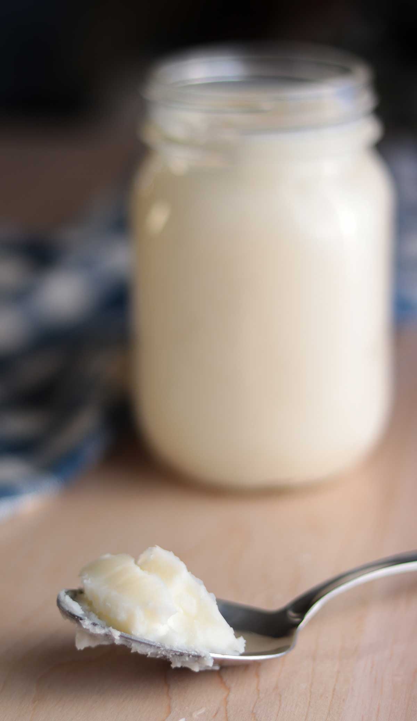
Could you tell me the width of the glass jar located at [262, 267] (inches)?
About 3.0 in across.

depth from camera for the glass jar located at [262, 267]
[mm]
The camera is 376 mm from the glass jar located at [262, 267].

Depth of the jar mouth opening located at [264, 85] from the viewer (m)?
The jar mouth opening located at [264, 85] sits about 0.410 m away.

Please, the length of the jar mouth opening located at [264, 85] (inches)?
That's around 2.7 in.

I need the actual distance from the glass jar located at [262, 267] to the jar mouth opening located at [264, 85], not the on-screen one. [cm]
My estimate is 7.0 cm.

